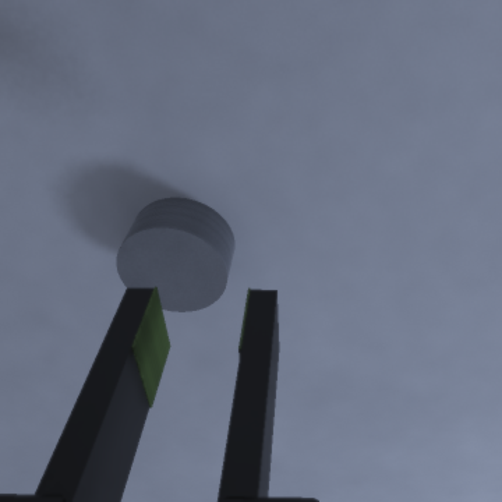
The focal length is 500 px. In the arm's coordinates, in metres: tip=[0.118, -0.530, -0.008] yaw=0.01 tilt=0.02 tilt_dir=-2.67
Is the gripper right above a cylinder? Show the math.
Cylinder: at (177, 254)
Where the gripper would land: (238, 197)
Error right in the image ≈ -0.021 m
Error up in the image ≈ -0.013 m
Image right, in the arm's axes = (cos(yaw), sin(yaw)) = (cos(0.01), sin(0.01)) = (1.000, 0.010)
Image up, in the arm's axes = (-sin(yaw), cos(yaw)) = (-0.010, 1.000)
Move = error right × image right + error up × image up = -0.021 × (1.000, 0.010) + (-0.013) × (-0.010, 1.000) = (-0.021, -0.013) m
Target = tip + move = (0.118, -0.530) + (-0.021, -0.013) = (0.097, -0.543) m
Distance to move = √((-0.021)² + (-0.013)²) = 0.025 m
Lined up (within 0.02 m)? 0.025 ≥ 0.02, so no
